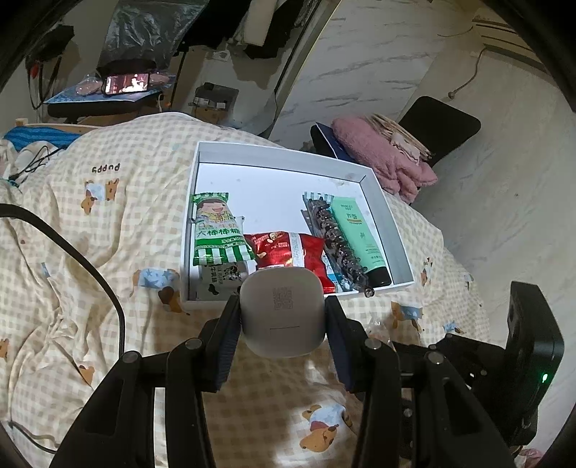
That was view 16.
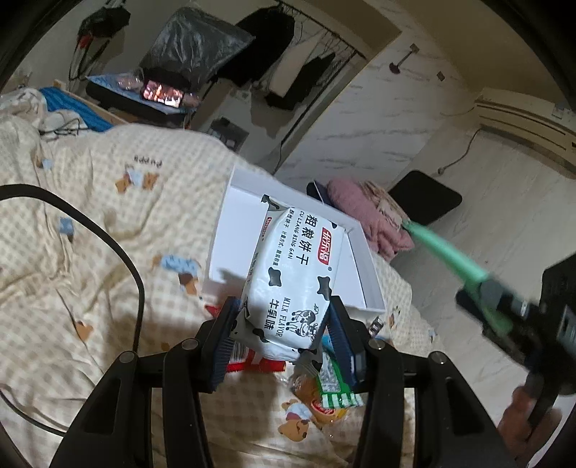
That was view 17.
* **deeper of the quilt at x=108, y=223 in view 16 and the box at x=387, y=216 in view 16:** box
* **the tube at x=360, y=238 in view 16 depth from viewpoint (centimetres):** 26.6
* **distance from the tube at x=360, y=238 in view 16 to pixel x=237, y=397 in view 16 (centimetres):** 22.5
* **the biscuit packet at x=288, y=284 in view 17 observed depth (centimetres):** 11.0
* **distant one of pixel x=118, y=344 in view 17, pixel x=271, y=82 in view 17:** pixel x=271, y=82 in view 17
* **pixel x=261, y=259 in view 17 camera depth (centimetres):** 11.2
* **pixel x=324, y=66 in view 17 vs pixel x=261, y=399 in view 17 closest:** pixel x=261, y=399 in view 17
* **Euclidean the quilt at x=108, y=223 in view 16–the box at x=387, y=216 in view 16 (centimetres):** 37.1
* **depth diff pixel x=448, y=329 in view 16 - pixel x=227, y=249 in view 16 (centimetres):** 20.0
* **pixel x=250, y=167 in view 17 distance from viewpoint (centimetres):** 37.1
